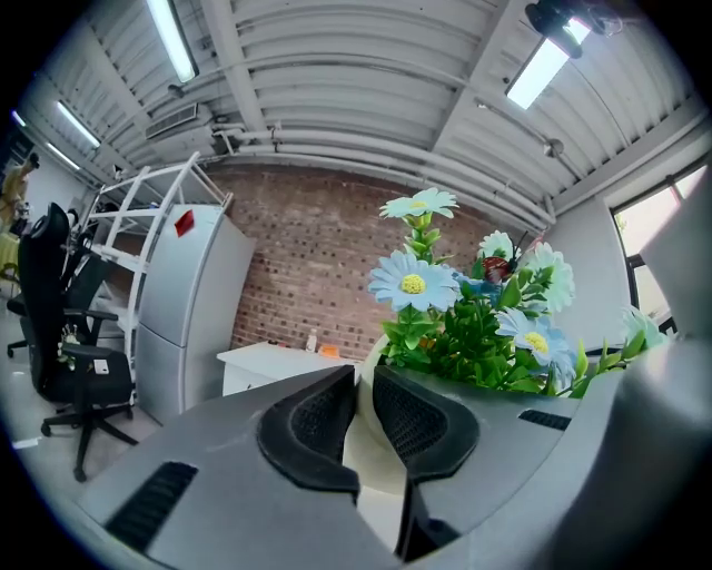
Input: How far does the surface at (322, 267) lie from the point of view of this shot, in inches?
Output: 54.5in
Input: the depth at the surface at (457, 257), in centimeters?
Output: 151.6cm
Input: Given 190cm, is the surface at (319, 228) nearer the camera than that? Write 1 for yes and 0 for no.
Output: 1
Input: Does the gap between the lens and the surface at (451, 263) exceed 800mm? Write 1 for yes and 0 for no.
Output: 1
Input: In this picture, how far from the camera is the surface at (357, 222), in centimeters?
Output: 148.1cm
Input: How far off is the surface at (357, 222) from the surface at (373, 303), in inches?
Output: 29.3in
